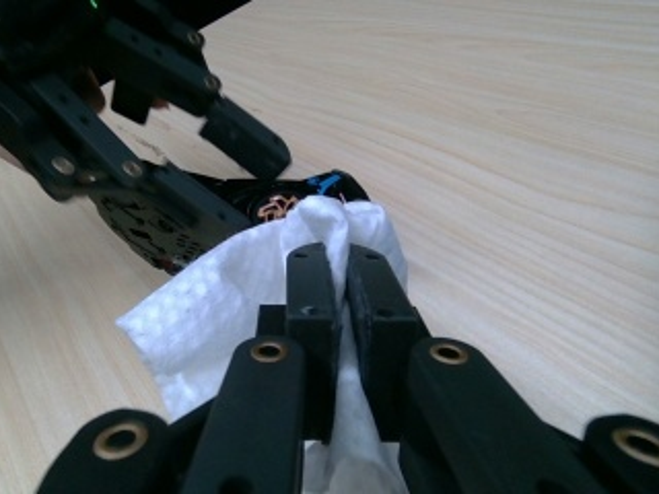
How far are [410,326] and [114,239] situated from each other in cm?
25.9

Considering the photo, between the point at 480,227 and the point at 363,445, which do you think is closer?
the point at 363,445

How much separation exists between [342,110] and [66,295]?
22.5cm

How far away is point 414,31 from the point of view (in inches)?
15.47

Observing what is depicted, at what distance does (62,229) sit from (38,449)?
0.538 ft

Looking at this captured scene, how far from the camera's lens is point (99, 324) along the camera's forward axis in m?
0.24

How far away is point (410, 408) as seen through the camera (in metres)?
0.07

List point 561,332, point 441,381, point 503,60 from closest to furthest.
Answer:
point 441,381 → point 561,332 → point 503,60

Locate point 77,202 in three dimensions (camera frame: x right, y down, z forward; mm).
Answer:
(-191, -34, 322)

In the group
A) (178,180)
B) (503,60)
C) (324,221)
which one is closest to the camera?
(324,221)

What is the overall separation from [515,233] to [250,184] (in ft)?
0.43

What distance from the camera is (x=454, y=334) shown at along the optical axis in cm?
19.4

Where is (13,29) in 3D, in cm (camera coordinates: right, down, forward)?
(-10.9, -7.5, 14.3)

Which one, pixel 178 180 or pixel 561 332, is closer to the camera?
pixel 178 180

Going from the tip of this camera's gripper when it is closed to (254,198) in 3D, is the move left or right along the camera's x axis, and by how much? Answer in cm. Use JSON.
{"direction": "left", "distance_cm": 2.9}

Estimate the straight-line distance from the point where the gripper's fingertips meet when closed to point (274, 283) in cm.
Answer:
1.8

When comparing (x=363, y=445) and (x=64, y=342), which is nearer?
(x=363, y=445)

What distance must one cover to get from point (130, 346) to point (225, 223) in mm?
104

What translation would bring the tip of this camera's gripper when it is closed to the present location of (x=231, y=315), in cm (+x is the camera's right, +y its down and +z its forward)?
(-2.5, 1.3, 0.9)

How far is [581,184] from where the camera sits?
0.24m

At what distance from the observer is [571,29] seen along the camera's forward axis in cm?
34.1

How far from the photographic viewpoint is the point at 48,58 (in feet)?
0.49

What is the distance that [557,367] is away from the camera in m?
0.18

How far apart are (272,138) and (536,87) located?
20.1cm

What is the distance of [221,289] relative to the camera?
0.393ft

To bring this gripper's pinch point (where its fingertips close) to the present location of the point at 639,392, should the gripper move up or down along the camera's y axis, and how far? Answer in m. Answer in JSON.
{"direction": "down", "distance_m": 0.045}

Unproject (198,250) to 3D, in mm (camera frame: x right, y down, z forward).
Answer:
(-55, 1, 183)
